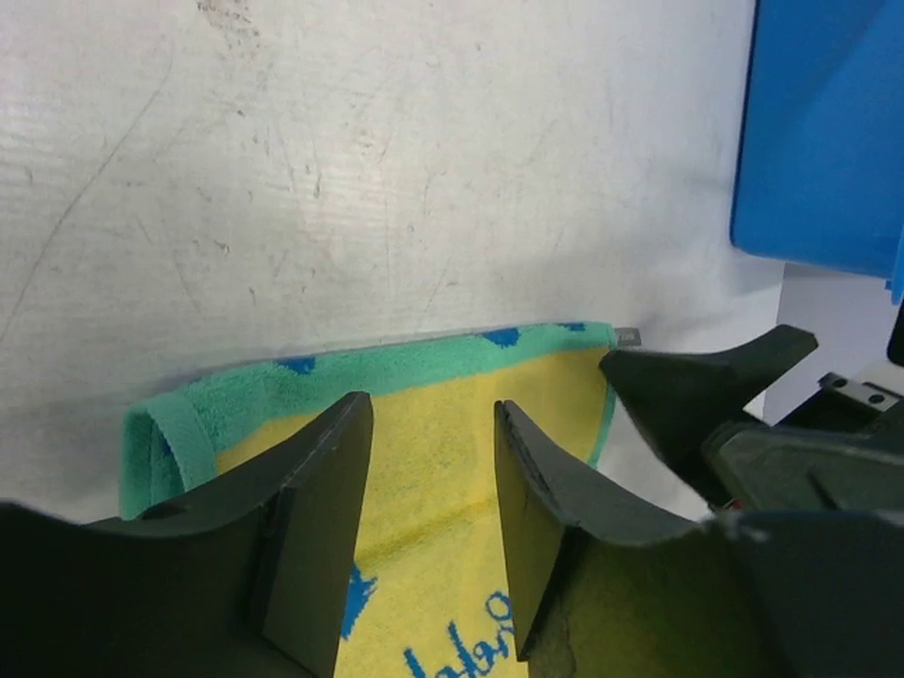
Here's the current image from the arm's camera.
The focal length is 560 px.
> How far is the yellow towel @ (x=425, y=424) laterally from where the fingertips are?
0.5 centimeters left
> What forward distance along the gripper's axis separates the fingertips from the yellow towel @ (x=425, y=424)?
~4.1 centimeters
